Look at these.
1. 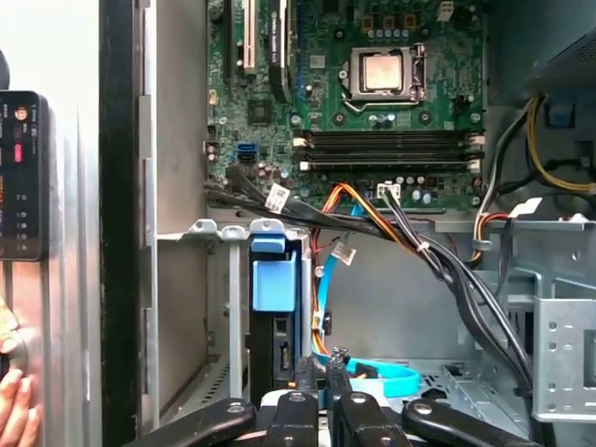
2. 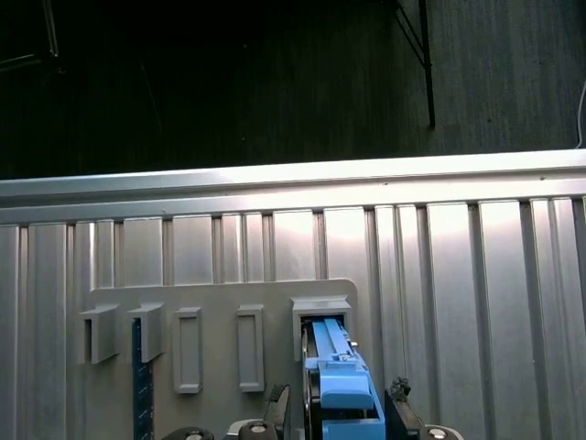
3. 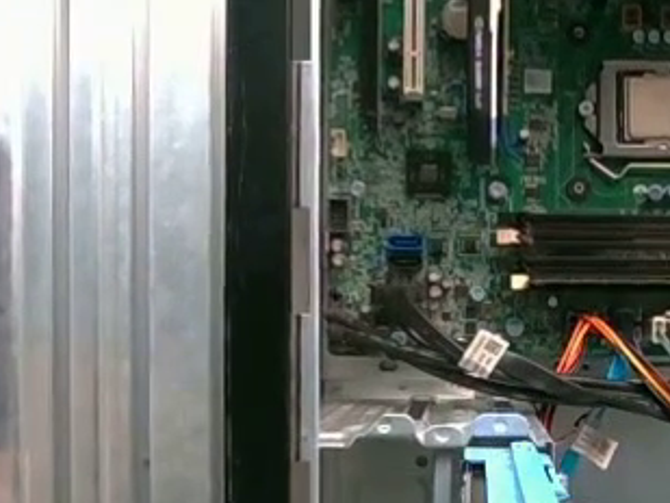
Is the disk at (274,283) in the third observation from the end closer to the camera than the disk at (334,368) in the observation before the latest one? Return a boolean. False
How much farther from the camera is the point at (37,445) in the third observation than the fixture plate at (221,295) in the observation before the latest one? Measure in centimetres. 17.8 cm
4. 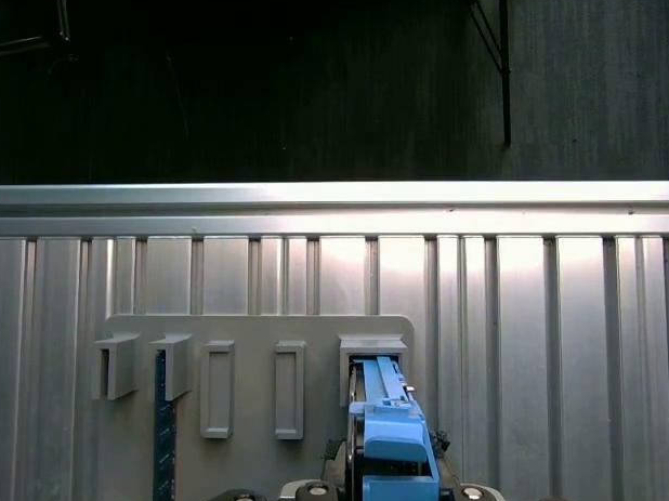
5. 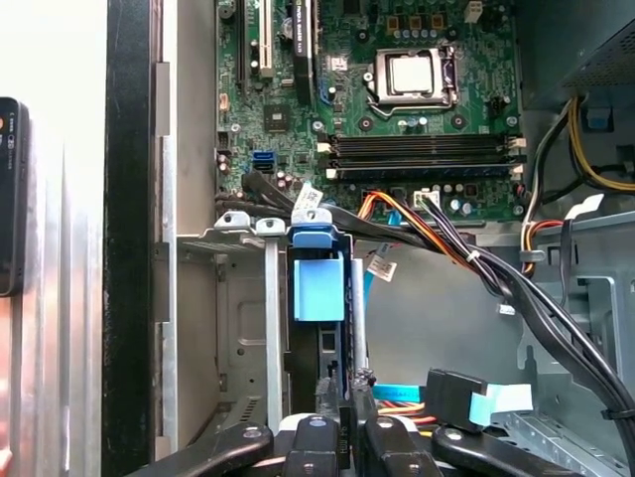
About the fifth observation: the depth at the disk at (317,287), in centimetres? Approximately 16.7 cm
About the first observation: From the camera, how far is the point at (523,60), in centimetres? Approximately 26.9 cm
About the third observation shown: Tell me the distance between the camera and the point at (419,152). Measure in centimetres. Approximately 41.0 cm
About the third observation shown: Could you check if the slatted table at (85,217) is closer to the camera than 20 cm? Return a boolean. False
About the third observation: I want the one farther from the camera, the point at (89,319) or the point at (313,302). The point at (89,319)
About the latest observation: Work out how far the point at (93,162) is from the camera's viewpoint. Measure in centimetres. Approximately 33.1 cm
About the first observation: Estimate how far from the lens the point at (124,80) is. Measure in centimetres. Approximately 17.8 cm
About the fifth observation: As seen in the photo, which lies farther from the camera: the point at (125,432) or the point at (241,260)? The point at (241,260)
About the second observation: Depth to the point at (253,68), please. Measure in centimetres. Approximately 107.9 cm
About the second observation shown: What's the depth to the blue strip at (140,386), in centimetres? Approximately 24.8 cm
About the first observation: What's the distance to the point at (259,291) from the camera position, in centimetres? Approximately 19.3 cm
